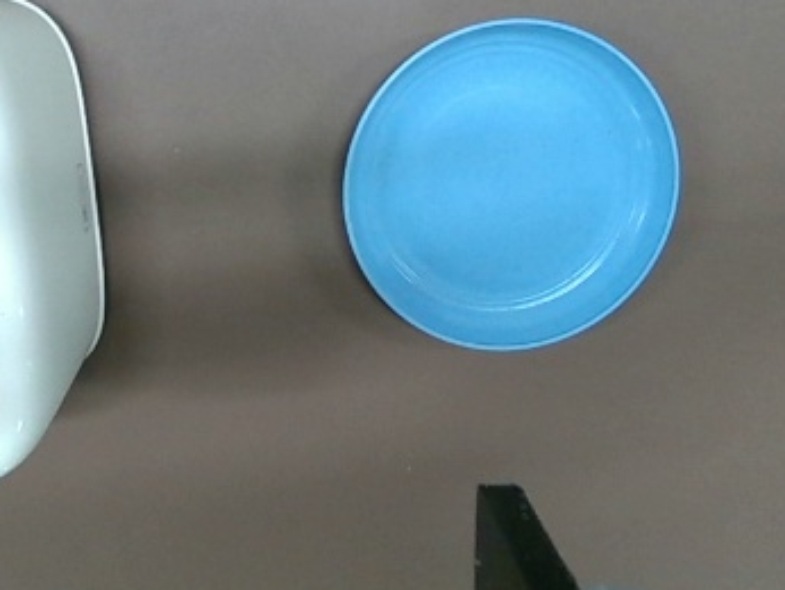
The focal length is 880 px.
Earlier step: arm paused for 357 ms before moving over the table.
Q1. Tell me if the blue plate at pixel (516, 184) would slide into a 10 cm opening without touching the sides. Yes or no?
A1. No

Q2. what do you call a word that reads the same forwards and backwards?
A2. It's called a palindrome.

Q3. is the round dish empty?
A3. Yes, it's empty.

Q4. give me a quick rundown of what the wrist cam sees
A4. An empty blue plate sits on a plain brownish-grey surface. A glossy white object with rounded corners is cut off at the left edge, and a dark tip, probably a gripper finger, pokes in from the bottom.

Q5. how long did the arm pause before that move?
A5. 357 ms

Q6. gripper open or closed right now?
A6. Can't tell, since only one dark finger-like tip shows at the bottom edge.

